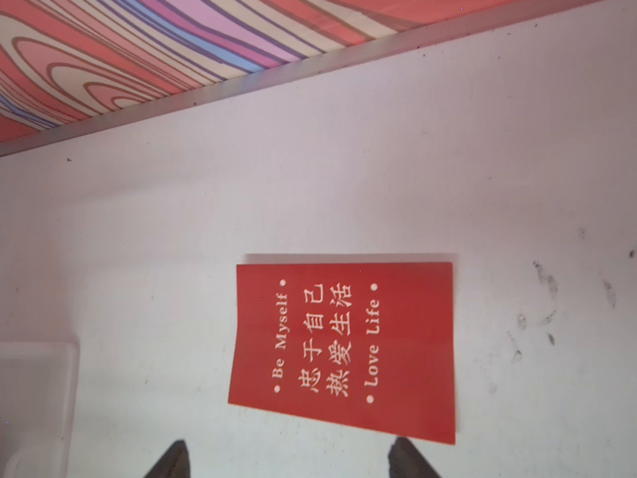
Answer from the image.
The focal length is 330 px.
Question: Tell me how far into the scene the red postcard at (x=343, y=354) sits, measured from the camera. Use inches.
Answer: 8

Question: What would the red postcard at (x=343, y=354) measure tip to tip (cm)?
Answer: 15

